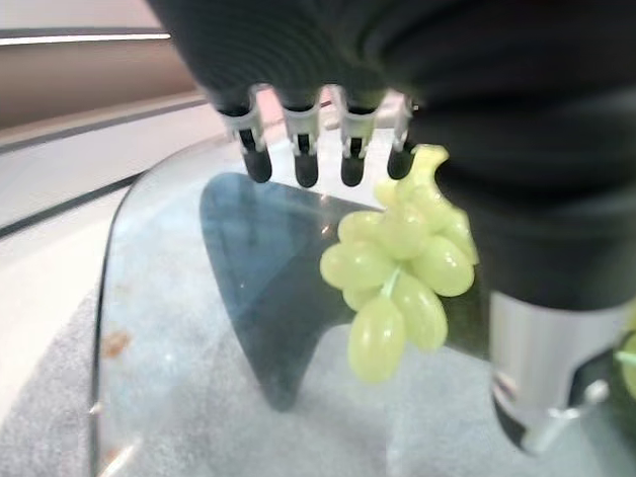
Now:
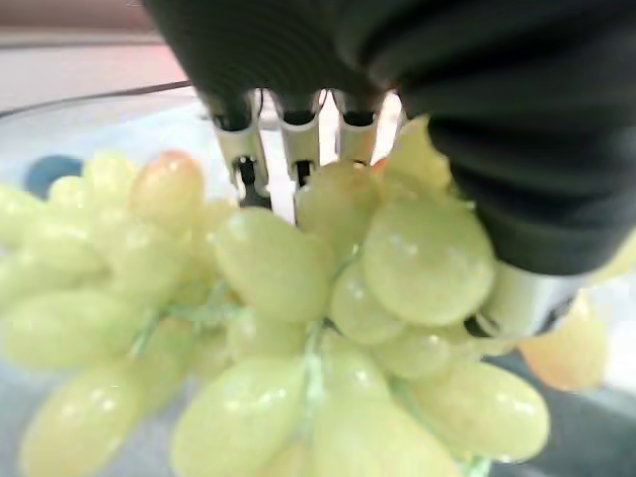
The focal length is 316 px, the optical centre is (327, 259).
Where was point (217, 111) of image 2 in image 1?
on the gripper
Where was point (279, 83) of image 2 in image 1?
on the gripper
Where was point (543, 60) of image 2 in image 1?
on the gripper
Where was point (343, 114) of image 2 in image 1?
on the gripper
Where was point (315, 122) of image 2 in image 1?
on the gripper
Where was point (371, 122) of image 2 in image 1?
on the gripper
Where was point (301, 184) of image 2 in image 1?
on the gripper
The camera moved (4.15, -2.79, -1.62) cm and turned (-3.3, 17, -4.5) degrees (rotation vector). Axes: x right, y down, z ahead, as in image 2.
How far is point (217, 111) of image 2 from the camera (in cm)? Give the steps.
Match in image 1: it moves with the camera, so can't triangulate
Estimated depth ≈ 9.4 cm
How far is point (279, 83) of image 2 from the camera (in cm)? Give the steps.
Match in image 1: it moves with the camera, so can't triangulate
Estimated depth ≈ 7.7 cm
